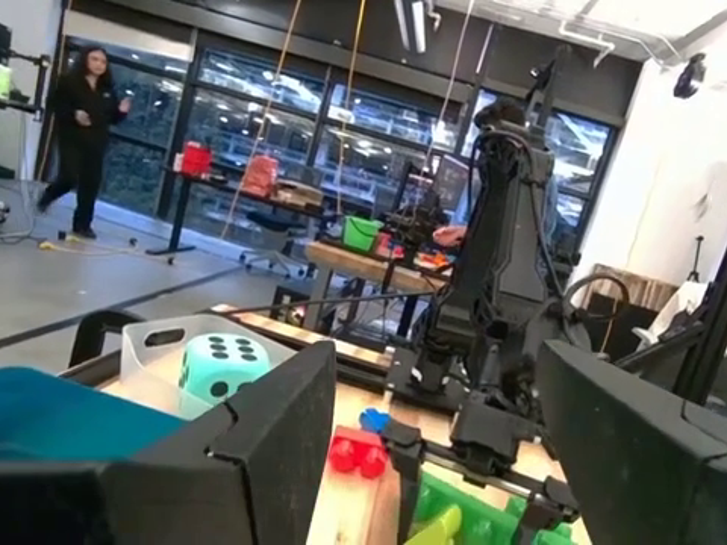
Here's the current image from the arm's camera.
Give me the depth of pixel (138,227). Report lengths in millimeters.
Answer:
Around 5075 mm.
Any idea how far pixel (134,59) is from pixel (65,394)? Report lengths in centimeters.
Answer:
Best guess: 545.1 cm.
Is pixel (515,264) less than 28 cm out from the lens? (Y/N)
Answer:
N
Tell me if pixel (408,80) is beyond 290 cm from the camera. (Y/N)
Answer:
Y
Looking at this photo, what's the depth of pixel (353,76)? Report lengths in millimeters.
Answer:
4713 mm, roughly.
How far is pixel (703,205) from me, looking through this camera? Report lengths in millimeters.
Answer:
Maybe 3837 mm.
